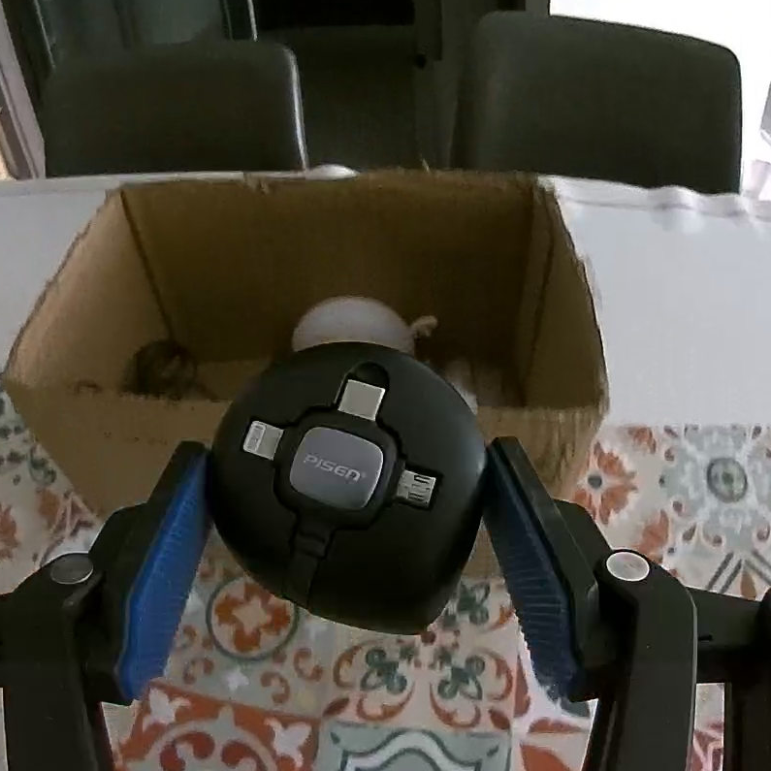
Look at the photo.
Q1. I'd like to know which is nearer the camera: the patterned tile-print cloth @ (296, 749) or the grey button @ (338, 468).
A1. grey button

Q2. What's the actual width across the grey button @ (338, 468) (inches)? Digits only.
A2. 0.6

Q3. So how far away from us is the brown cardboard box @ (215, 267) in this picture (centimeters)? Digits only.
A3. 34.3

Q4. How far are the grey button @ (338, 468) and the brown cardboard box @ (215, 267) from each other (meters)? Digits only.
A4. 0.258

